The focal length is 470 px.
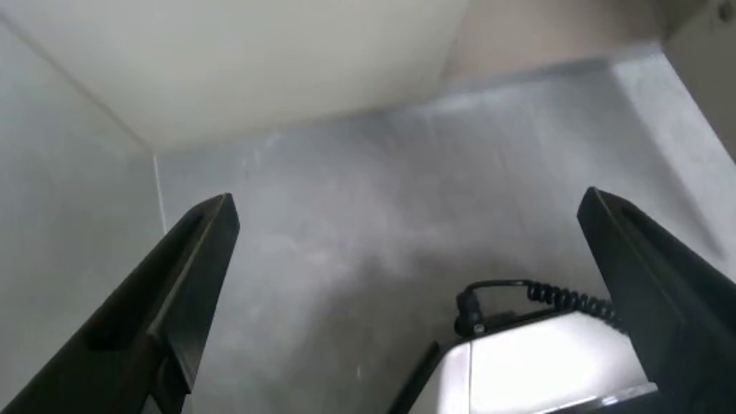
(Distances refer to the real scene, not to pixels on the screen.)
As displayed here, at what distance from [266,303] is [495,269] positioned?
1.185 ft

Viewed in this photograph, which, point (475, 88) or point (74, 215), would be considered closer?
point (74, 215)

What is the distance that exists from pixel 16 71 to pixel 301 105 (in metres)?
0.304

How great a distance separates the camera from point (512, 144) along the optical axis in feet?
2.582

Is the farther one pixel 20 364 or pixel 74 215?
pixel 74 215

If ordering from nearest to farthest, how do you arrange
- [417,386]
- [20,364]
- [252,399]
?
[20,364]
[417,386]
[252,399]

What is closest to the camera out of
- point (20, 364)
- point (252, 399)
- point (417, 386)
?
point (20, 364)

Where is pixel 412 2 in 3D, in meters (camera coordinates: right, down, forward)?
(0.045, -0.205, 0.470)

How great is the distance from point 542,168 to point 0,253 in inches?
28.49

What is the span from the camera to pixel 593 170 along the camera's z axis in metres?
0.782

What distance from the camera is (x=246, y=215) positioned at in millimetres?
725

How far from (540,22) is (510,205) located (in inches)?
11.16

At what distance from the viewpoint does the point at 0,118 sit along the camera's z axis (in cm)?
38.2

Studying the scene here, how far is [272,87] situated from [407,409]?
0.390 meters

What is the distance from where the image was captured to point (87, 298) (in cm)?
46.8

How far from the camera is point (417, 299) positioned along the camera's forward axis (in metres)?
0.710

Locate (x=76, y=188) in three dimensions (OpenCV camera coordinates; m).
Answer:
(-0.305, -0.019, 0.486)

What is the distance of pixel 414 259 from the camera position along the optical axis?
2.384ft

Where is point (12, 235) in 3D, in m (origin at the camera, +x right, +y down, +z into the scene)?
(-0.290, 0.023, 0.376)

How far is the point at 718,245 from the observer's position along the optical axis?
75.3cm

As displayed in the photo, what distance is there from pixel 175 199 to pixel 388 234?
0.337 m

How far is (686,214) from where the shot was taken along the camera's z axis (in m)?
0.766

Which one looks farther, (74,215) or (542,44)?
(542,44)
